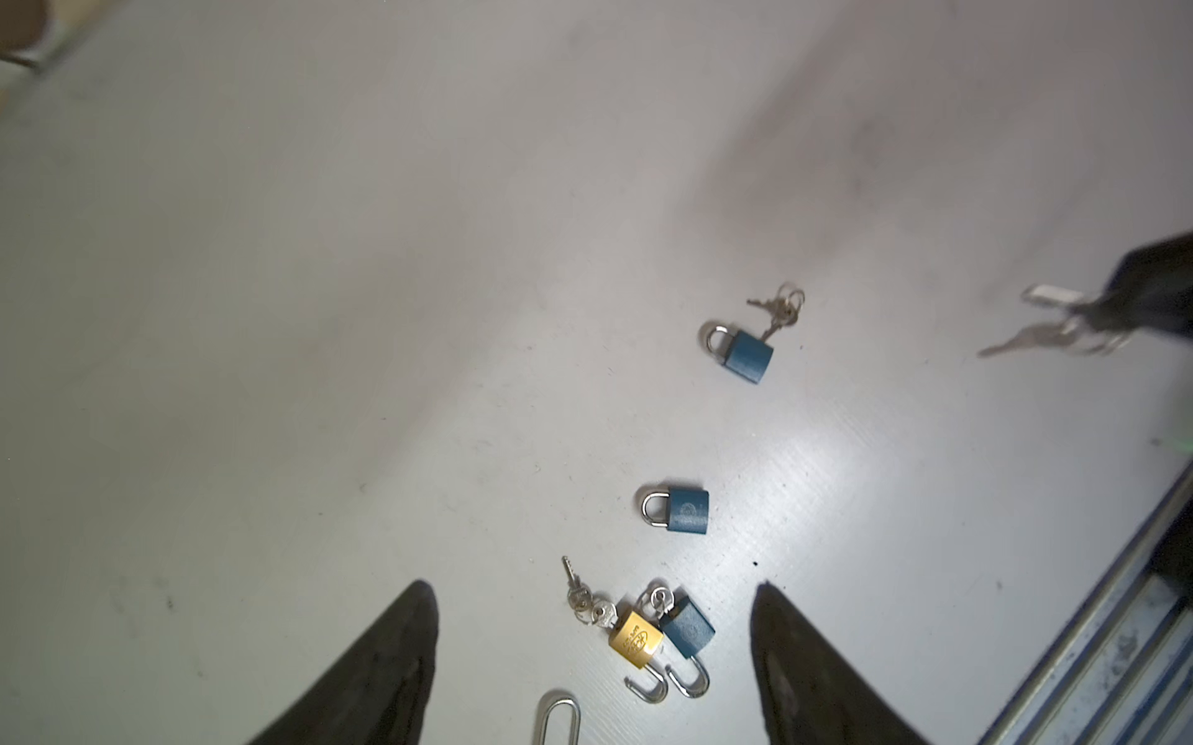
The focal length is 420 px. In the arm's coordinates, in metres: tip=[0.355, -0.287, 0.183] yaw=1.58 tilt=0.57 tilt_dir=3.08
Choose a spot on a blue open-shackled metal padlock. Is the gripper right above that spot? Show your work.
Blue open-shackled metal padlock: pixel (747, 352)
Spot straight below the gripper: (579, 490)
Offset right in the image ≈ 0.105 m
Offset up in the image ≈ 0.080 m
Image right, in the arm's axes = (cos(yaw), sin(yaw)) = (cos(1.58), sin(1.58)) = (-0.009, 1.000)
Image up, in the arm's axes = (-sin(yaw), cos(yaw)) = (-1.000, -0.009)
Move = offset right × image right + offset up × image up = 0.105 × (-0.009, 1.000) + 0.080 × (-1.000, -0.009) = (-0.081, 0.104) m
Goal = tip + move = (0.355, -0.287) + (-0.081, 0.104) = (0.274, -0.183) m
Length of the move = √((-0.081)² + 0.104²) = 0.132 m
Lined up (within 0.02 m)? 0.132 ≥ 0.02, so no
